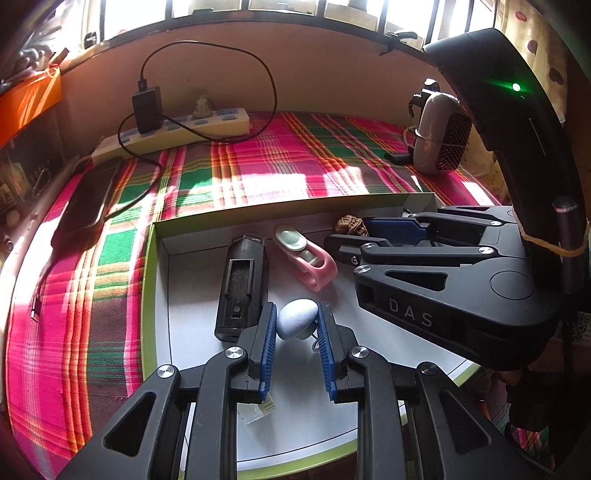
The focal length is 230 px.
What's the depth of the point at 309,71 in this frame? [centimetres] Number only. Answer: 34.0
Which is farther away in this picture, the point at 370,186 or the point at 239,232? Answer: point at 370,186
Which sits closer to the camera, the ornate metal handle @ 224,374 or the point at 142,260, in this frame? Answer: Not found.
